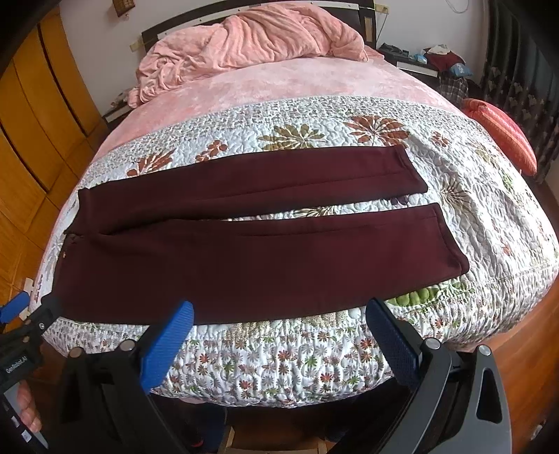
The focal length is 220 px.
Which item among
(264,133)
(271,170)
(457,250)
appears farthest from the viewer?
(264,133)

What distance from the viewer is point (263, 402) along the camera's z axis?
22.0cm

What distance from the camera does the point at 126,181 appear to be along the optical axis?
0.421m

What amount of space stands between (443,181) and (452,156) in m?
0.133

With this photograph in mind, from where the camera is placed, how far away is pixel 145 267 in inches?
12.02

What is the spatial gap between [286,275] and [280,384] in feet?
0.467

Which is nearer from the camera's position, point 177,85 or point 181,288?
point 181,288

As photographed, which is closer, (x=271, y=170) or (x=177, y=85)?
(x=271, y=170)

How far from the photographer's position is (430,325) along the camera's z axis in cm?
20.1

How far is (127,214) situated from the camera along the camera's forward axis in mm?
349

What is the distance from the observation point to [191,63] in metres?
0.836

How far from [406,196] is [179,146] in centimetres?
55.9

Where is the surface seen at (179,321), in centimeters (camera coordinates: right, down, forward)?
(-5.1, 4.2, 9.5)

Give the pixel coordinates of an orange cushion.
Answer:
(499, 136)

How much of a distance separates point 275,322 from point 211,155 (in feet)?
1.271

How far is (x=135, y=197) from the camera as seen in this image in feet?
1.248

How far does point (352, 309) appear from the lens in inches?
9.91

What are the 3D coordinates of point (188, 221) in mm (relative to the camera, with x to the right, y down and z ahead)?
(-154, -28, 341)
